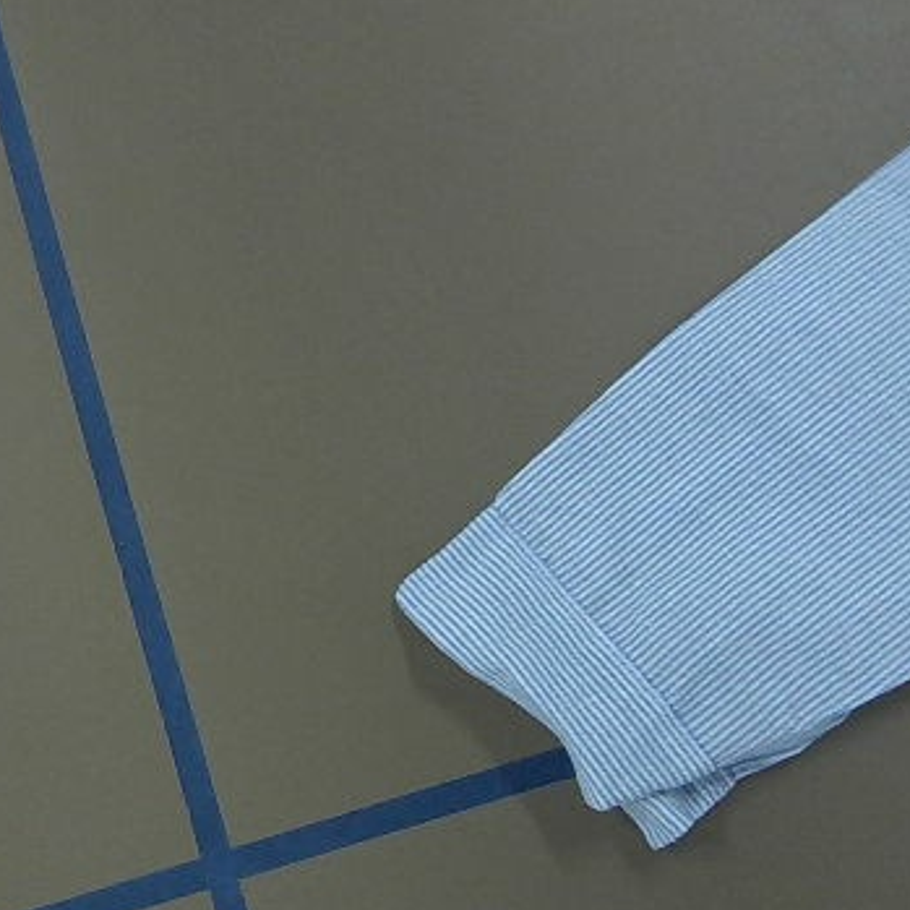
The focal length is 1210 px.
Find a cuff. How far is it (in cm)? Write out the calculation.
Position in the image: (488, 601)
Edges: (442, 551), (687, 825)
Span in pixels = sqrt((687 - 442)**2 + (825 - 551)**2) = 368 px
Physical span ~ 11.3 cm
Depth = focal length * physical span / span in pixels = 1210 * 11.3 / 368 = 37.2 cm
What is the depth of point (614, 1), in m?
0.42
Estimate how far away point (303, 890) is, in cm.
38.4
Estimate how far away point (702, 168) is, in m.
0.41
